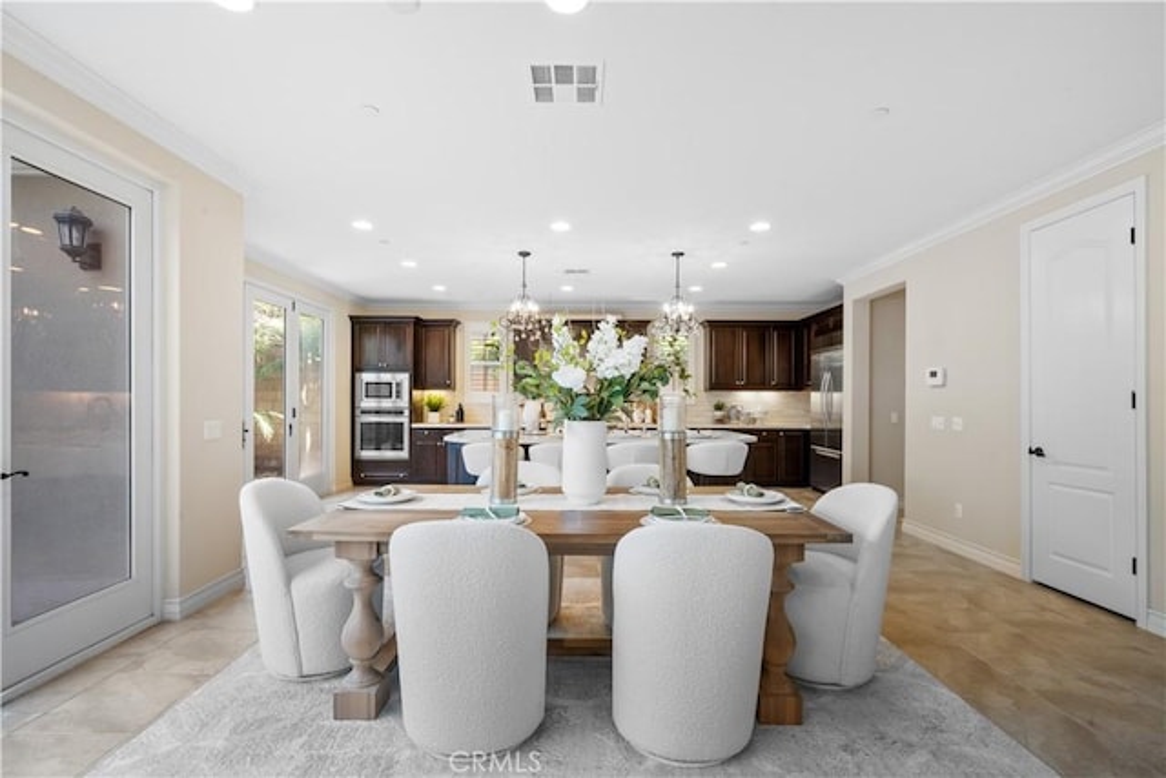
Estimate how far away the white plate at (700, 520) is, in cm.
210.2
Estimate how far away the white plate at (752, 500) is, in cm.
244.1
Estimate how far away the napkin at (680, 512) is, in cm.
219.8
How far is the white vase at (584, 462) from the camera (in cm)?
243.8
